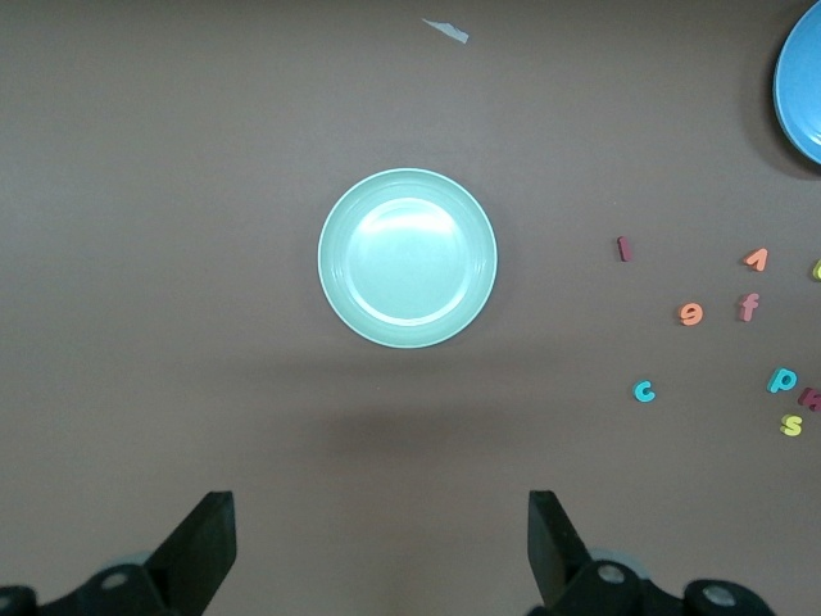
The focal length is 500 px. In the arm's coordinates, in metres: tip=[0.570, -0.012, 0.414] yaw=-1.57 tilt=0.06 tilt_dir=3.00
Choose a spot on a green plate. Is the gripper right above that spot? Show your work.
Green plate: at (406, 240)
Where the gripper would land: (408, 314)
Gap right in the image ≈ -0.001 m
Gap up in the image ≈ 0.084 m
Image right, in the arm's axes = (cos(yaw), sin(yaw)) = (cos(-1.57), sin(-1.57)) = (0.001, -1.000)
Image up, in the arm's axes = (-sin(yaw), cos(yaw)) = (1.000, 0.001)
Move = gap right × image right + gap up × image up = -0.001 × (0.001, -1.000) + 0.084 × (1.000, 0.001) = (0.084, 0.001) m
Target = tip + move = (0.570, -0.012) + (0.084, 0.001) = (0.654, -0.011) m
Distance to move = √(0.084² + 0.001²) = 0.084 m
Lined up (within 0.02 m)? 0.084 ≥ 0.02, so no
